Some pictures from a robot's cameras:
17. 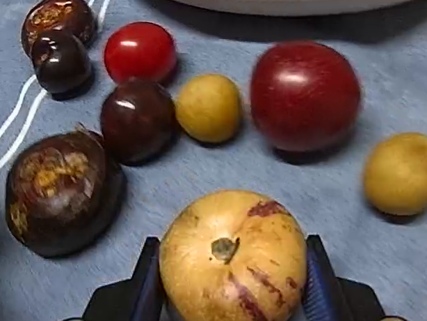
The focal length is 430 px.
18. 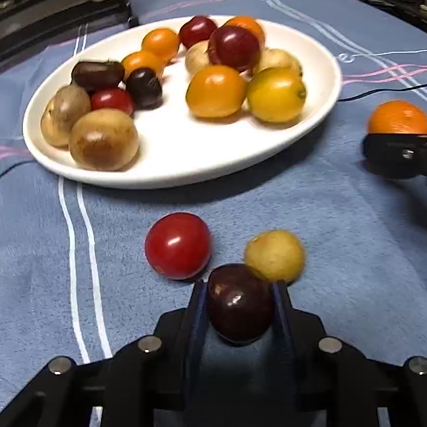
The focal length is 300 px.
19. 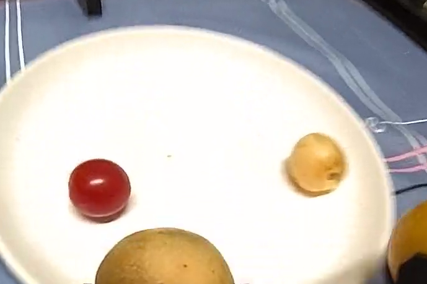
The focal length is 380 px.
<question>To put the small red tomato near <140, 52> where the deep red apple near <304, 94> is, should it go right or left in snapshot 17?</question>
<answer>right</answer>
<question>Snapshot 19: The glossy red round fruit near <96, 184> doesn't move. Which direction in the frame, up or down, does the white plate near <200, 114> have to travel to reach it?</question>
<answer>down</answer>
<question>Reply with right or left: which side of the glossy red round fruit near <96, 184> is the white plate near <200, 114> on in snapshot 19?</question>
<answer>right</answer>
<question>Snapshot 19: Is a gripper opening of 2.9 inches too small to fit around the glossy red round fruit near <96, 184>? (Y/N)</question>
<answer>N</answer>
